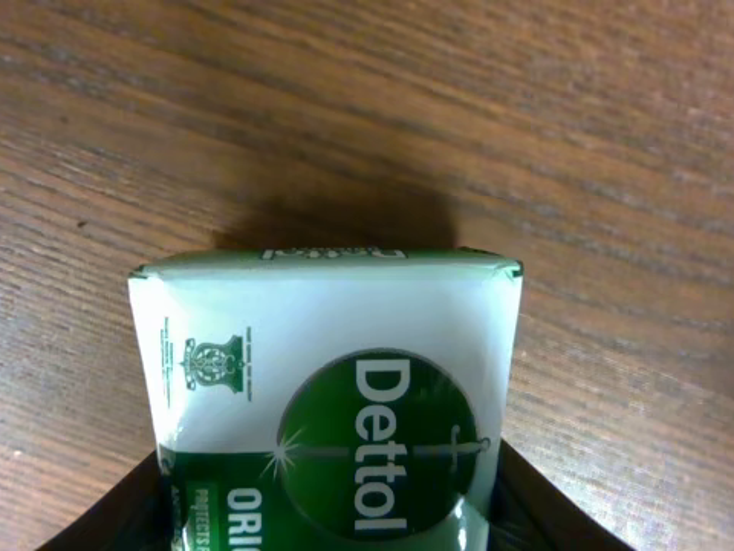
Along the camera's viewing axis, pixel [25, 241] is 9cm out.
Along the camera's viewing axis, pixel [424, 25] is 9cm out.
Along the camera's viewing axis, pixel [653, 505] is 11cm out.
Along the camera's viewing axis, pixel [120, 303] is 9cm out.
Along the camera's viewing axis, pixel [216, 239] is 9cm out.
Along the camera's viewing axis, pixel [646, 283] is 10cm out.
